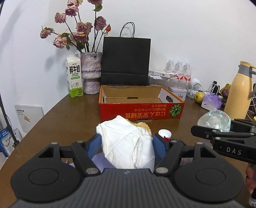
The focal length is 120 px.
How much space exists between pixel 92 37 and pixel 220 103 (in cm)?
85.1

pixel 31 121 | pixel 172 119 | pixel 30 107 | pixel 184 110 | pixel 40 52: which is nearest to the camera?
pixel 172 119

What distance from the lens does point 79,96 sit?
2.066ft

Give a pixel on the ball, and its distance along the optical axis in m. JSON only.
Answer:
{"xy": [214, 119], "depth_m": 0.154}

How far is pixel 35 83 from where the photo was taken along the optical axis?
72.8 cm

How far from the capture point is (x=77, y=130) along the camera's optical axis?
1.170 ft

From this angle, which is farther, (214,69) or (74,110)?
(214,69)

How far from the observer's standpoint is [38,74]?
0.699m

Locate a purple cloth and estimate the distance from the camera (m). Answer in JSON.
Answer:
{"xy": [99, 161], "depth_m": 0.250}

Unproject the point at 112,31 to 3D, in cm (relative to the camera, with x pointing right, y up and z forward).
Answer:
(-9.2, 45.4, 61.2)

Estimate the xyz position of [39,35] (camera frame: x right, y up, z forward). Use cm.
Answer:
(-64.6, 52.1, 57.3)

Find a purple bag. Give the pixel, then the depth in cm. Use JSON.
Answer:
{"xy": [211, 102], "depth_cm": 52.3}

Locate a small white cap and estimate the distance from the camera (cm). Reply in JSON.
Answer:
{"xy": [164, 133], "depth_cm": 34.4}

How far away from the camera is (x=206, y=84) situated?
29.57 inches

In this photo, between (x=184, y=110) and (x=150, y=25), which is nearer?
(x=184, y=110)

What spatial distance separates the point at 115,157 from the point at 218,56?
98.4cm

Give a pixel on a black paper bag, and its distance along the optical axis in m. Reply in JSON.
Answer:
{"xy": [126, 61], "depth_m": 0.593}

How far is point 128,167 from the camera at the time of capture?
11.9cm

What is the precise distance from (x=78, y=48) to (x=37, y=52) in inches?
16.66

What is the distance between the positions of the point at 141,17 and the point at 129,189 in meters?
0.791

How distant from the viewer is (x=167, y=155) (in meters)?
0.076

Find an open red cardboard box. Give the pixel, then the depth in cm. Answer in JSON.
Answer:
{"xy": [140, 110], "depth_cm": 41.3}

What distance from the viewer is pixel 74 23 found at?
1.877 feet
